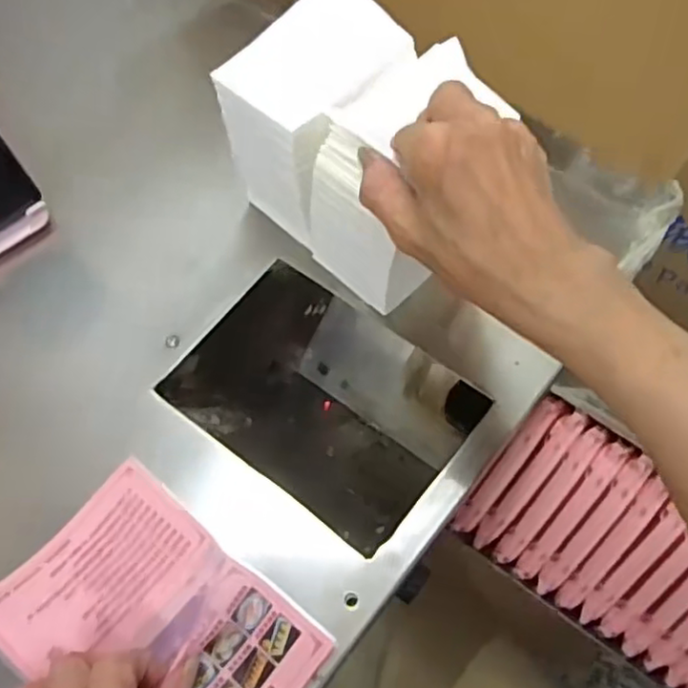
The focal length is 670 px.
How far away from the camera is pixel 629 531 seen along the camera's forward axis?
16.66 inches

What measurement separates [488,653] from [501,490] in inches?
5.84

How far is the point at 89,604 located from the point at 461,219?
0.283 meters

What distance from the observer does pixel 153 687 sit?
319 millimetres

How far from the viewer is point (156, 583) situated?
36.2cm

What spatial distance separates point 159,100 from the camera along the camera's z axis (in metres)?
0.559

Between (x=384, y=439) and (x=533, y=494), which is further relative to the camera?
(x=384, y=439)

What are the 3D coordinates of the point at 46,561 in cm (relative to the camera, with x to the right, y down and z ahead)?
(-17.0, 12.5, 36.8)

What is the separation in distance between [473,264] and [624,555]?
0.245m

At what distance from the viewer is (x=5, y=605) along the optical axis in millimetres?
348

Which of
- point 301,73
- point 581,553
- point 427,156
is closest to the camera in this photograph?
point 427,156

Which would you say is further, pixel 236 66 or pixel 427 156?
pixel 236 66

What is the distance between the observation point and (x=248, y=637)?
34.3cm

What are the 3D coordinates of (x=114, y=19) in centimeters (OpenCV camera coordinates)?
(-19.5, -27.1, 59.0)

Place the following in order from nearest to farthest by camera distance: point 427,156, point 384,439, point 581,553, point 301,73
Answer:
point 427,156 → point 301,73 → point 581,553 → point 384,439

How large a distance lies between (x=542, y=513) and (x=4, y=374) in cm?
40.6

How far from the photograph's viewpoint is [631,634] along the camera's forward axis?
426 mm

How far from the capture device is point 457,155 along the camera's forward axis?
0.303 metres

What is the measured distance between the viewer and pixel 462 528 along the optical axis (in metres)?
0.465

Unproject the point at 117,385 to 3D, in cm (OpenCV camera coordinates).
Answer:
(-19.2, 3.7, 56.1)

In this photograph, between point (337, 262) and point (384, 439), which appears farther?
point (384, 439)

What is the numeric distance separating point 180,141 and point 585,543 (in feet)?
1.428

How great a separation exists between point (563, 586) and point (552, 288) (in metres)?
0.241
